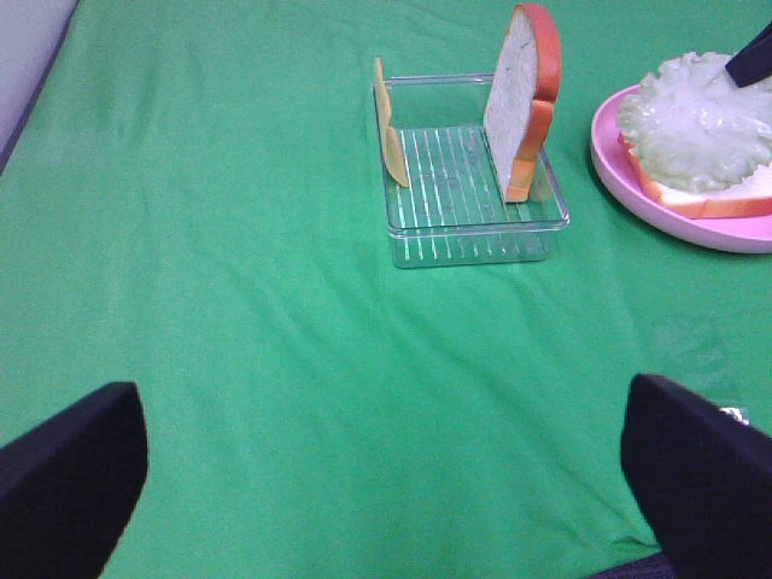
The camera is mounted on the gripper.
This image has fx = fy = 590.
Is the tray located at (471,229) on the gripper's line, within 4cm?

no

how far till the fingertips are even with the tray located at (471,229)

0.314m

